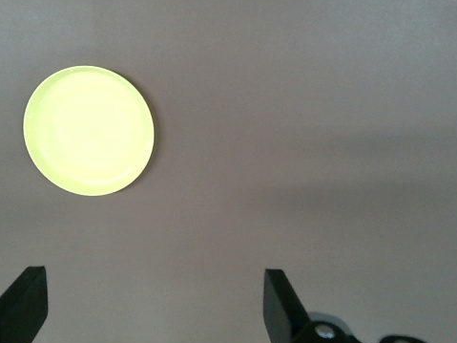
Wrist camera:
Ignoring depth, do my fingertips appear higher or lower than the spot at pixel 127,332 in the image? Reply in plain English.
In the image, the fingertips appear higher than the spot at pixel 127,332.
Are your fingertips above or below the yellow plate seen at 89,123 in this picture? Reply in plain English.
The fingertips appear below the yellow plate seen at 89,123 in the picture.
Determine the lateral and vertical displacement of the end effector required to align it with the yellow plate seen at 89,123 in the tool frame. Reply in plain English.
The alignment correction needed for the yellow plate seen at 89,123 in the gripper's own frame is 12.1 centimetres left and 4.6 centimetres up.
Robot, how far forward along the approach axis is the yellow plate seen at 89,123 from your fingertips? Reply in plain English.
Measured along the approach axis, the fingertips are short of the yellow plate seen at 89,123 by 37.3 centimetres.
